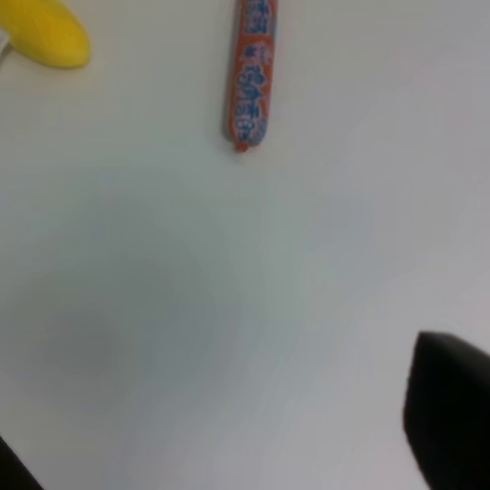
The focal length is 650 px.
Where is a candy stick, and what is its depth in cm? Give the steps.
Location: (253, 62)
Opposite edges: (233, 62), (272, 65)
Span in the image = sqrt((272 - 233)^2 + (65 - 62)^2) = 39 px
True span ≈ 2.6 cm
Depth = focal length * true span / span in the image = 650 * 2.6 / 39 = 43.3 cm
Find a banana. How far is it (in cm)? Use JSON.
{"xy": [30, 19], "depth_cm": 44.9}
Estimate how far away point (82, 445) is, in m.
0.350
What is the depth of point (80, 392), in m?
0.362
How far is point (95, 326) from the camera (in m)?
0.379
